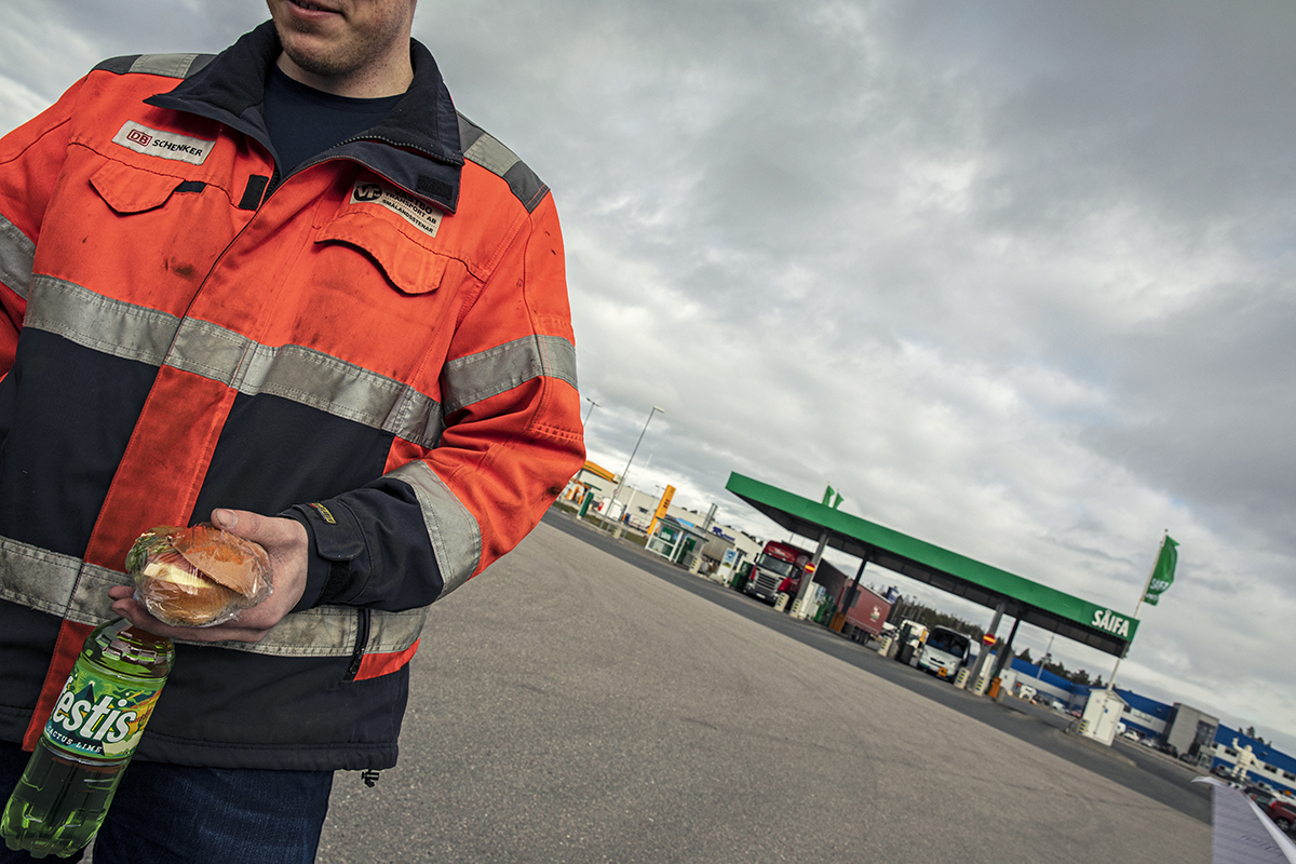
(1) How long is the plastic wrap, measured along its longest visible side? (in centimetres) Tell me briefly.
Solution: Estimated 11.4 cm.
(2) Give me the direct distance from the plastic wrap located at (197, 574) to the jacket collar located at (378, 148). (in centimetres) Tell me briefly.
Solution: Close to 44.9 cm.
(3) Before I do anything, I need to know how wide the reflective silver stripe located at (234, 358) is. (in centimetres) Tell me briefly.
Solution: My estimate is 4.1 cm.
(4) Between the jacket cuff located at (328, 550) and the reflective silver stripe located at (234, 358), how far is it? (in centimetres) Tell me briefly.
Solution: 21.1 cm
